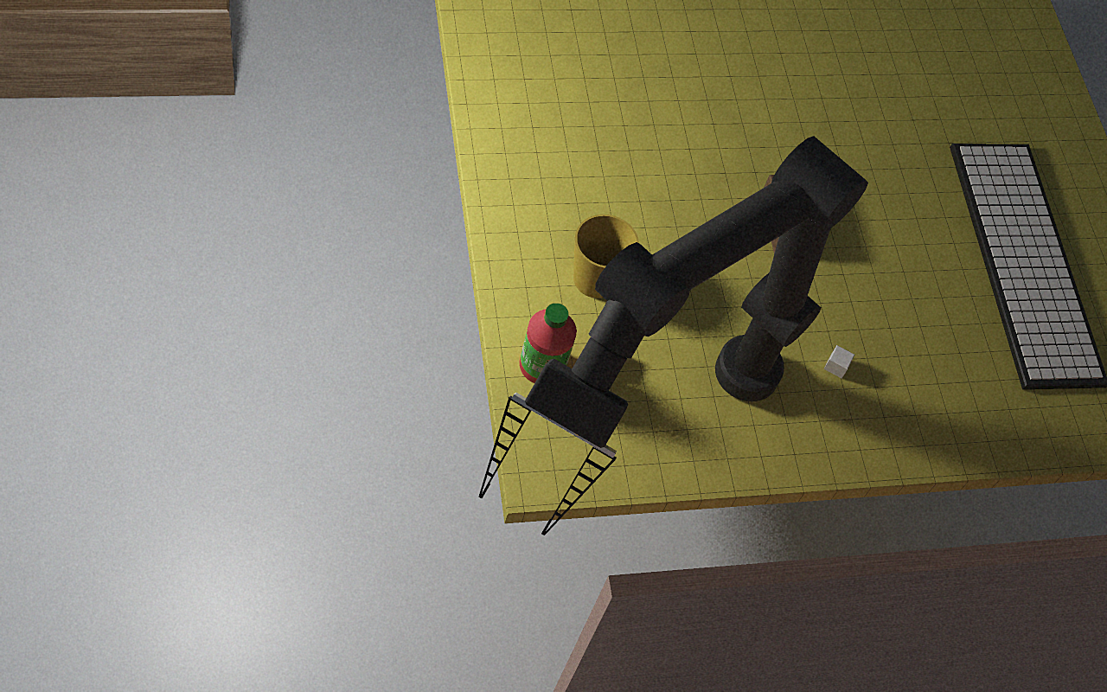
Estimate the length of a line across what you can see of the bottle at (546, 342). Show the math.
Physical span: about 6.2 cm
Opposite edges: (525, 337), (571, 349)
Span in the image = sqrt((571 - 525)^2 + (349 - 337)^2) = 48 px
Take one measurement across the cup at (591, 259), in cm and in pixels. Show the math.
Physical span: about 11.0 cm
Opposite edges: (575, 284), (619, 218)
Span in the image = sqrt((619 - 575)^2 + (284 - 218)^2) = 79 px
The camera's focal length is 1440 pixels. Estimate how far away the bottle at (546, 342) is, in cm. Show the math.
Distance = focal length * physical span / span in the image = 1440 * 6.2 / 48 = 186.0 cm
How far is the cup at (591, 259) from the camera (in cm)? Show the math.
Distance = focal length * physical span / span in the image = 1440 * 11.0 / 79 = 200.5 cm
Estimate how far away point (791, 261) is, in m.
1.662
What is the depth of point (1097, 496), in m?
2.772
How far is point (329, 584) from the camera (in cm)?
246.0
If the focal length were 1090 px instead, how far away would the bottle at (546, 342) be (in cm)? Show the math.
Distance = focal length * physical span / span in the image = 1090 * 6.2 / 48 = 140.8 cm
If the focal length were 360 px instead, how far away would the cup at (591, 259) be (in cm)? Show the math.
Distance = focal length * physical span / span in the image = 360 * 11.0 / 79 = 50.1 cm
